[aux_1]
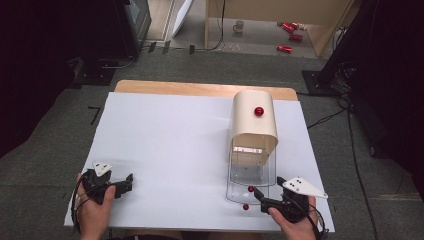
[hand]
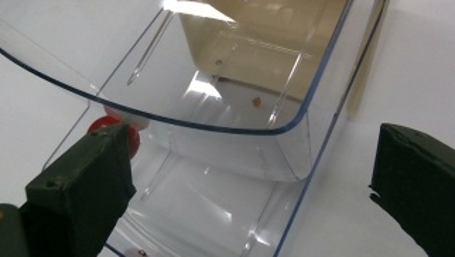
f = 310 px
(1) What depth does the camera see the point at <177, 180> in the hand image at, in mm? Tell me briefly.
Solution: About 215 mm from the camera.
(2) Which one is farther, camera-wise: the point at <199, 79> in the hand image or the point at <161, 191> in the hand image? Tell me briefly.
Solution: The point at <199, 79> in the hand image is further.
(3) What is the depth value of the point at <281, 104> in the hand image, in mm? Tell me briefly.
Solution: 237 mm.
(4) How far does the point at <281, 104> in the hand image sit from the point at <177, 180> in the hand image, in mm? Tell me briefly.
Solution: Approximately 97 mm.
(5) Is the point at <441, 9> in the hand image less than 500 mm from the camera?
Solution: yes
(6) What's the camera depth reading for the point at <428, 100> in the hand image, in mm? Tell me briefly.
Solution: Looks like 218 mm.
